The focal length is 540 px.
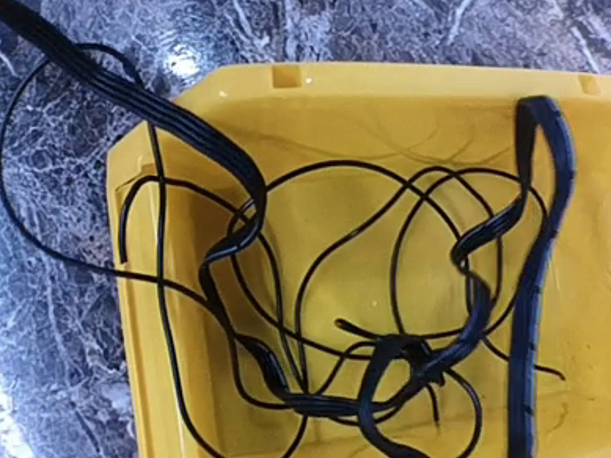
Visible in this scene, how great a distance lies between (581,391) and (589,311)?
0.110 feet

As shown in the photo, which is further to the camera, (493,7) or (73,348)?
(493,7)

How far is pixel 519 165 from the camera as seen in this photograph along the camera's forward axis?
16.7cm

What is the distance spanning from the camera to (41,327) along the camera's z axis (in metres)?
0.185

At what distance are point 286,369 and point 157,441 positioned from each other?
2.21 inches

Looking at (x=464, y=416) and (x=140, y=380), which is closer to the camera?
(x=140, y=380)

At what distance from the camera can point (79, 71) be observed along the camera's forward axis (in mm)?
199

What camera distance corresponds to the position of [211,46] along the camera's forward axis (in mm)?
210

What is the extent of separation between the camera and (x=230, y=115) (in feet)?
0.435

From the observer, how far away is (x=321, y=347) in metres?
0.192

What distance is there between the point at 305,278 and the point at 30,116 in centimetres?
12.9

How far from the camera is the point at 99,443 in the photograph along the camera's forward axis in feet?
0.592

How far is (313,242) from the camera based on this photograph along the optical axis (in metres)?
0.200

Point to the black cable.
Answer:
[537, 258]

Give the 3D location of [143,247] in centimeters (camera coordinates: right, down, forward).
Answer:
(-4.8, 0.5, 15.4)

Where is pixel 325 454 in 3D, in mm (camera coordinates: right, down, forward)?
(6, 77, 173)

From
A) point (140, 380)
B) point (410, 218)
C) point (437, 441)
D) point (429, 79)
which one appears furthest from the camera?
point (410, 218)

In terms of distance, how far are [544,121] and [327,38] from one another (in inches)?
4.26
